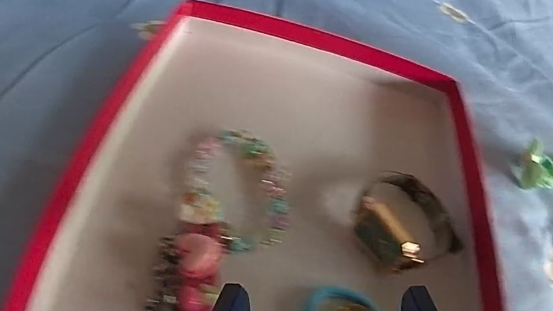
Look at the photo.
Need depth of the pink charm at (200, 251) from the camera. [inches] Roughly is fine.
approximately 6 inches
